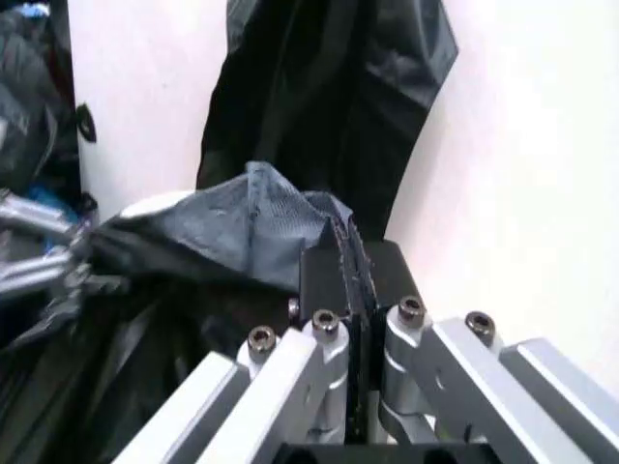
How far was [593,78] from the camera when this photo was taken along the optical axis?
0.821ft

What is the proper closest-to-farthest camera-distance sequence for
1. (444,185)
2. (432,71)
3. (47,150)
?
(432,71) < (444,185) < (47,150)

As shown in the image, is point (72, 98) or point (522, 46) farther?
point (72, 98)

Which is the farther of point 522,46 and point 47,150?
point 47,150

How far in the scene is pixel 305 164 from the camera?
0.376 m

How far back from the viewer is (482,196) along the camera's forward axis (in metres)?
0.313

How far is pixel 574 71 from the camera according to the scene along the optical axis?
255 millimetres

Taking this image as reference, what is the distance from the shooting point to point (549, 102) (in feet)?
0.879

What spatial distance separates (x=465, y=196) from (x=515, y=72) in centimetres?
9.4

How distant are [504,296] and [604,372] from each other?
96 mm

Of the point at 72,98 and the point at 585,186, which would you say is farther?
the point at 72,98

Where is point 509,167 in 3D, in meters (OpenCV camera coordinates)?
(0.194, -0.049, 0.295)

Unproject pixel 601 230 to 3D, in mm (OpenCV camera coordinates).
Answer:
(257, -4, 270)

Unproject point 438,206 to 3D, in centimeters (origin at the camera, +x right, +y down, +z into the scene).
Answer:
(14.5, -2.4, 34.0)

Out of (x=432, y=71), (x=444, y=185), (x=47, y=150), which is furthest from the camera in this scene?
(x=47, y=150)

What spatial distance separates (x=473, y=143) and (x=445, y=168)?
32 mm

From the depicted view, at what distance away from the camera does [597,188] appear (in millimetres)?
265

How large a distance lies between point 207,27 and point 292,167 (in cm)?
21.1

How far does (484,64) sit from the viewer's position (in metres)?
0.287

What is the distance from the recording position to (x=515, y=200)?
11.76 inches

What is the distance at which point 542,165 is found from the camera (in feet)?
0.924

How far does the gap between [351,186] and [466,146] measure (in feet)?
0.383

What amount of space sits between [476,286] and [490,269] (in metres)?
0.021
